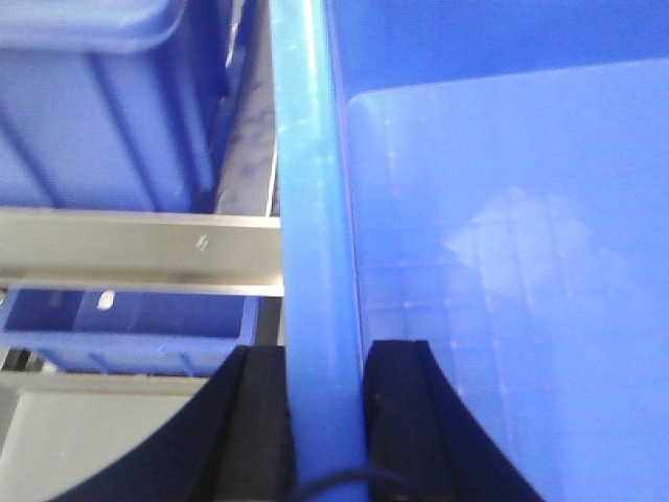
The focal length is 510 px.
Locate a metal crossbar and estimate the distance from the camera (centimeters).

(136, 252), 40.4 centimeters

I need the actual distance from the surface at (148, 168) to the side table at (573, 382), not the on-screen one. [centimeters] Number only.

Not in the image.

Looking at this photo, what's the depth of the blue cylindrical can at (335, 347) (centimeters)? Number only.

Not found.

